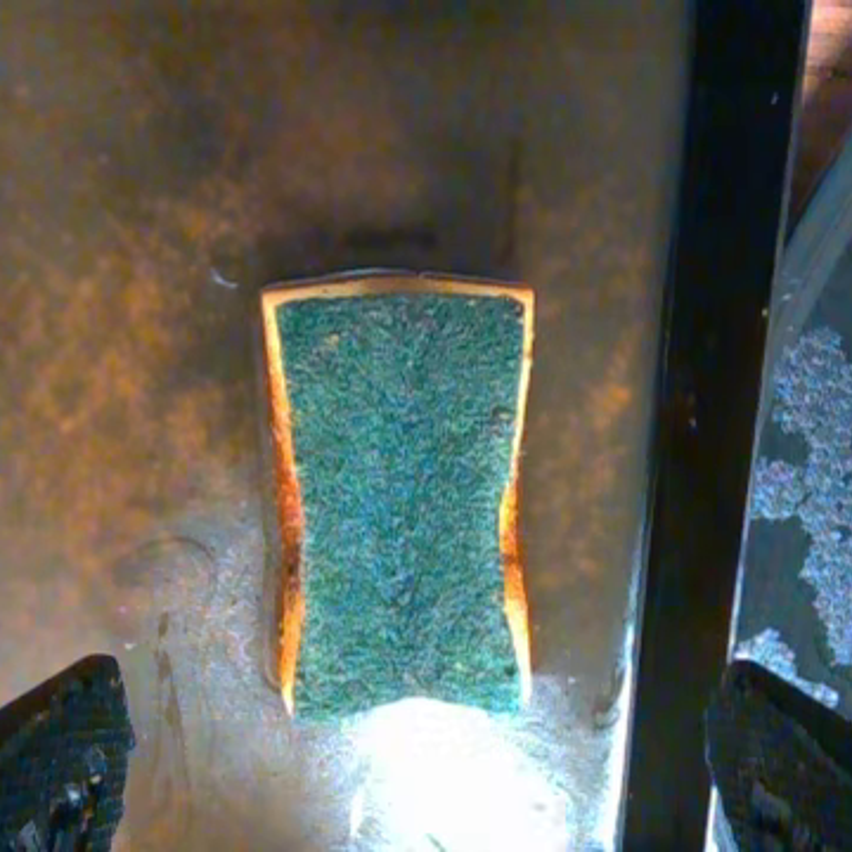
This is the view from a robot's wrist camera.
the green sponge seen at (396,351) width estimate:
4.7 centimeters
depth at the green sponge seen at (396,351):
14.4 centimeters
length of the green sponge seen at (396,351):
8.5 centimeters
